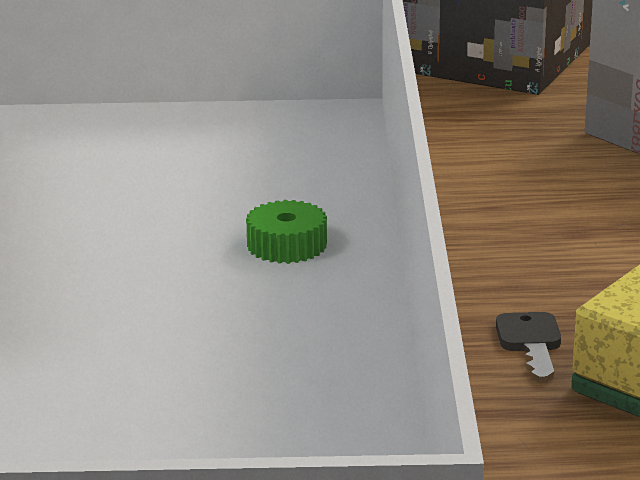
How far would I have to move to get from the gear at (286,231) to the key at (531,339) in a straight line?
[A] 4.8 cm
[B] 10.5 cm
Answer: B
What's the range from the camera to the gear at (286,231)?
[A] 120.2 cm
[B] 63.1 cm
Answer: B
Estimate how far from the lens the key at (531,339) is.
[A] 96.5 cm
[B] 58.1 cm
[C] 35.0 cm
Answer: B
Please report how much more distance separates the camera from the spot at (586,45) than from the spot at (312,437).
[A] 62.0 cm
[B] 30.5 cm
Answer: B
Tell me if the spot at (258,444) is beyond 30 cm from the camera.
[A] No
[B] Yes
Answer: B
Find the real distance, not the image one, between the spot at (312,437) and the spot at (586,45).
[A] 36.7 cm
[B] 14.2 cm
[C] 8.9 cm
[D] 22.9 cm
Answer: A
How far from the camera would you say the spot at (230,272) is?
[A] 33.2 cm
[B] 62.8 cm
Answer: B
